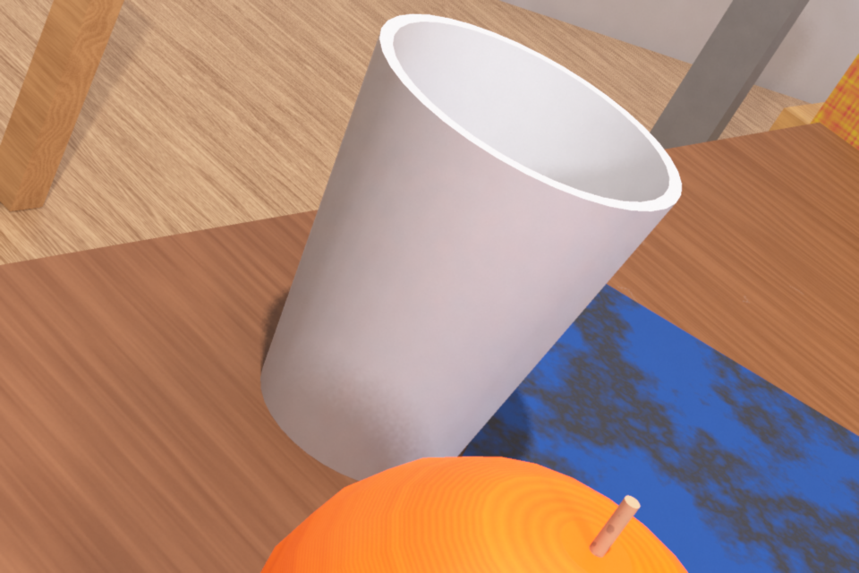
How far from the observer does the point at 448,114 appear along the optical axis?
0.33 metres

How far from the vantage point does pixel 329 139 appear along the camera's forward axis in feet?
8.66

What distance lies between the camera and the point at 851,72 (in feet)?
2.61

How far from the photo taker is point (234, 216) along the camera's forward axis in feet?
7.34

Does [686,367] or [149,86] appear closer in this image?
[686,367]

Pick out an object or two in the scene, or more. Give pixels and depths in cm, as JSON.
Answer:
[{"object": "cup", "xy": [454, 243], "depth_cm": 27.6}]

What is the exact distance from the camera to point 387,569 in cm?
19.1

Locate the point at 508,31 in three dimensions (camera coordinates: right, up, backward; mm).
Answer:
(214, 689, -3716)

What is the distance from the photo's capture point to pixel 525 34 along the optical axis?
3.77m

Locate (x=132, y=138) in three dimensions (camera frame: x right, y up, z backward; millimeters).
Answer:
(-494, 247, -2286)

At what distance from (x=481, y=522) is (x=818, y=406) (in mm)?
299

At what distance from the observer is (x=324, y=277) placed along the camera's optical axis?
300 millimetres

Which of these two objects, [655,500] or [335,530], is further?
[655,500]

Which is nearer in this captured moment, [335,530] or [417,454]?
[335,530]

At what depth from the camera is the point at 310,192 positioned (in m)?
2.42

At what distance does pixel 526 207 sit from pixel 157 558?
9.9 centimetres

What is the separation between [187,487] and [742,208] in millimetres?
369

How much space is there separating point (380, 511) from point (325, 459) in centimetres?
11.4
